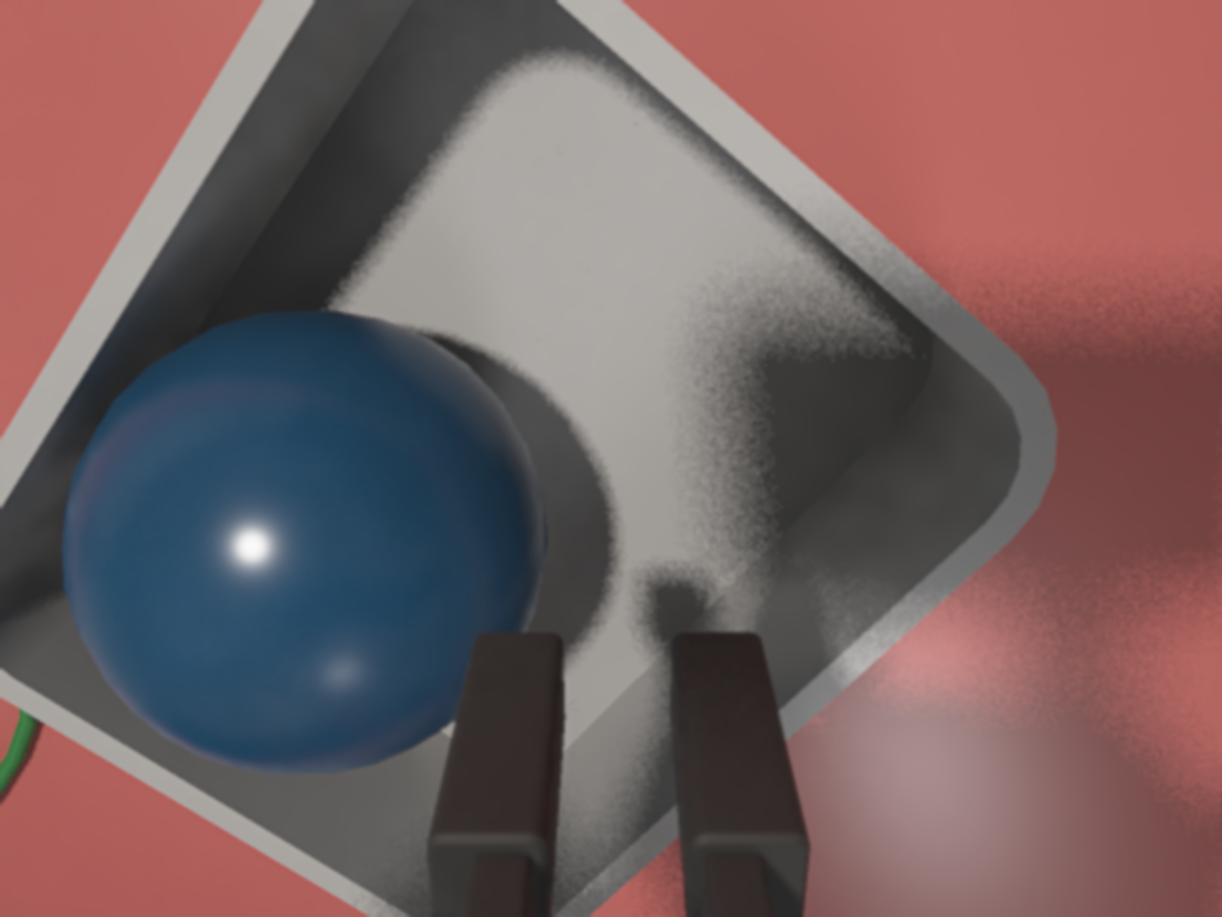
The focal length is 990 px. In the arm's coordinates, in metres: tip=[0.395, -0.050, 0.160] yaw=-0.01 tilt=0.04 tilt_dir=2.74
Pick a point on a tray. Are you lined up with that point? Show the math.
Tray: at (617, 362)
Going straight down, the gripper lands at: (631, 446)
Offset right in the picture ≈ -0.002 m
Offset up in the picture ≈ 0.015 m
Picture right, in the arm's axes = (cos(yaw), sin(yaw)) = (cos(-0.01), sin(-0.01)) = (1.000, -0.010)
Picture up, in the arm's axes = (-sin(yaw), cos(yaw)) = (0.010, 1.000)
Move = offset right × picture right + offset up × picture up = -0.002 × (1.000, -0.010) + 0.015 × (0.010, 1.000) = (-0.002, 0.015) m
Goal = tip + move = (0.395, -0.050) + (-0.002, 0.015) = (0.393, -0.035) m
Length of the move = √((-0.002)² + 0.015²) = 0.015 m
Lined up (within 0.02 m)? 0.015 < 0.02, so yes
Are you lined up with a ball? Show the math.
Ball: at (302, 539)
Going straight down, the gripper lands at: (631, 446)
Offset right in the picture ≈ -0.036 m
Offset up in the picture ≈ 0.014 m, after correcting for the viewing angle (in raw pixels, the point is below the landing spot)
Picture right, in the arm's axes = (cos(yaw), sin(yaw)) = (cos(-0.01), sin(-0.01)) = (1.000, -0.010)
Picture up, in the arm's axes = (-sin(yaw), cos(yaw)) = (0.010, 1.000)
Move = offset right × picture right + offset up × picture up = -0.036 × (1.000, -0.010) + 0.014 × (0.010, 1.000) = (-0.036, 0.014) m
Goal = tip + move = (0.395, -0.050) + (-0.036, 0.014) = (0.359, -0.036) m
Length of the move = √((-0.036)² + 0.014²) = 0.039 m
Lined up (within 0.02 m)? 0.039 ≥ 0.02, so no
